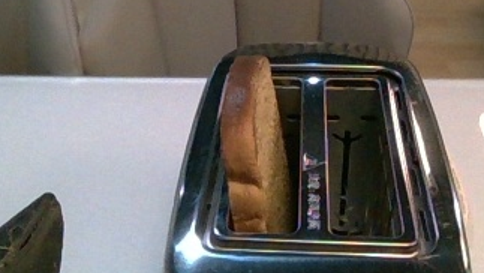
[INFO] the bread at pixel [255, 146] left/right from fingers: Left: 1.0 cm
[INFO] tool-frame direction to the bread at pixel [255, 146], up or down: Down
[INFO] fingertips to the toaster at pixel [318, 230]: 21.0 cm
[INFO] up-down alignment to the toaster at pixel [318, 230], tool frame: Down: 14.5 cm
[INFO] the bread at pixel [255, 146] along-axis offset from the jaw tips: 17.7 cm
